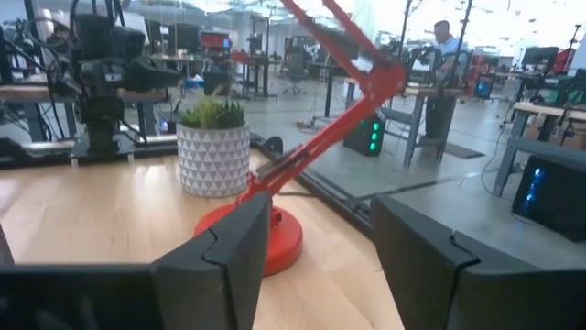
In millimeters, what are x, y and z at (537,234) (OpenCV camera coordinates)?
(1807, 525, 2176)

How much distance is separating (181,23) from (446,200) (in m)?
4.19

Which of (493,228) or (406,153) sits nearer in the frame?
(493,228)

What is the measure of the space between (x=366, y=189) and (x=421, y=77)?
1.65 m

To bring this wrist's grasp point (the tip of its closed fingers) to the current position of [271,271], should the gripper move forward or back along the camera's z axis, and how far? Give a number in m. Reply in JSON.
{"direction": "forward", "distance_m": 0.245}

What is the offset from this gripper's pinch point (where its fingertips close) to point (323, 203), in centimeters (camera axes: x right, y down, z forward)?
(4.4, 5.5, 43.0)

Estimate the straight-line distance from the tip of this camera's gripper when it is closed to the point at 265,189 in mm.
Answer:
282

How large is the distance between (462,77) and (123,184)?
12.349ft

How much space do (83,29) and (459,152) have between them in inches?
161.74

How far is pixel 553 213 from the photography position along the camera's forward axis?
7.334 feet

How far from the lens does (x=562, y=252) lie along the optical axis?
6.468 ft

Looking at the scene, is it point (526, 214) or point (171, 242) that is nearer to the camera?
point (171, 242)

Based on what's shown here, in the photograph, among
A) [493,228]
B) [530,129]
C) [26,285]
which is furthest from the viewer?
[530,129]

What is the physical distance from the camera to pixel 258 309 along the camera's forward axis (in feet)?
1.01

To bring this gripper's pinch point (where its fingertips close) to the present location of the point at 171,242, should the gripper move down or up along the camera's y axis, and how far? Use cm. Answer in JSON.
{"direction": "down", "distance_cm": 9.0}

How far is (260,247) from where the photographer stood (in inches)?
3.62

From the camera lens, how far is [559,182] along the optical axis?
220.4 cm

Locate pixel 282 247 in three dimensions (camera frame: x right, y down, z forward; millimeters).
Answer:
(-14, 105, 367)

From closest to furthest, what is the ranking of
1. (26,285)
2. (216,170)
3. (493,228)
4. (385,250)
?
(26,285) → (385,250) → (216,170) → (493,228)

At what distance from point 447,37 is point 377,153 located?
60.38 inches

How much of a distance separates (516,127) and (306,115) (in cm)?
292.0

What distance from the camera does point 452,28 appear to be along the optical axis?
3388 mm

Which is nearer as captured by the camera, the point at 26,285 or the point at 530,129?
the point at 26,285

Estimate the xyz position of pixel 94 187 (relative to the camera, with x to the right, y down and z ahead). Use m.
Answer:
(-0.368, 0.044, 0.543)

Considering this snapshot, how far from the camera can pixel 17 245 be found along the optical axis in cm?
37.7

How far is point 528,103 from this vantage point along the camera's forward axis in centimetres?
251.3

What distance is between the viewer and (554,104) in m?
2.51
